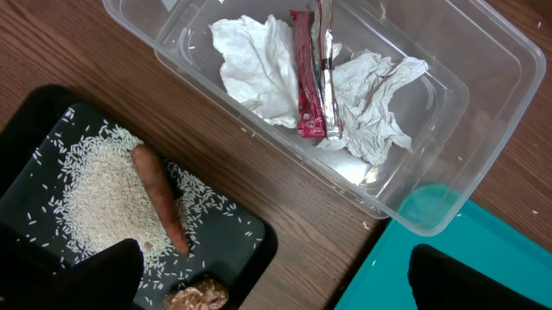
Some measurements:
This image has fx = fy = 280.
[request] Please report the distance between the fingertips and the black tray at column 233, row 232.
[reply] 22 centimeters
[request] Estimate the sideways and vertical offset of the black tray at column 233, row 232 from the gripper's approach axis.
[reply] 5 centimeters left; 14 centimeters down
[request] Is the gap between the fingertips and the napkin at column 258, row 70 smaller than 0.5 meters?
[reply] yes
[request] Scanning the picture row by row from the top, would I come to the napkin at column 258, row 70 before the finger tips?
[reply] yes
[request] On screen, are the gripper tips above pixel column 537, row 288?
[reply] yes
